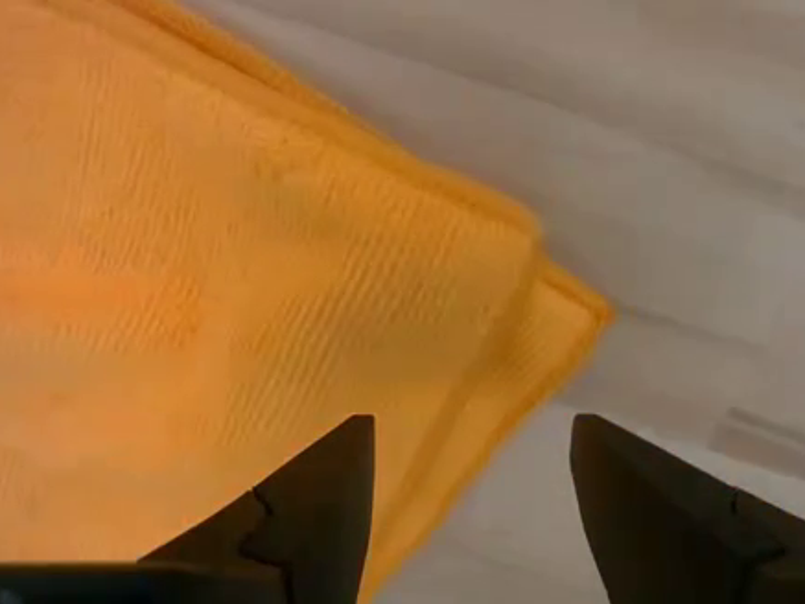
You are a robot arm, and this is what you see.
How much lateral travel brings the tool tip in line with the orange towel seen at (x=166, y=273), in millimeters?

Centering the tool tip on the orange towel seen at (x=166, y=273) calls for a sideways translation of 73 millimeters to the left.

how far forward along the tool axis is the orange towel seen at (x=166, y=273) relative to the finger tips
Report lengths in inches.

Along the tool axis, the orange towel seen at (x=166, y=273) sits beyond the tool tip by 1.8 inches.

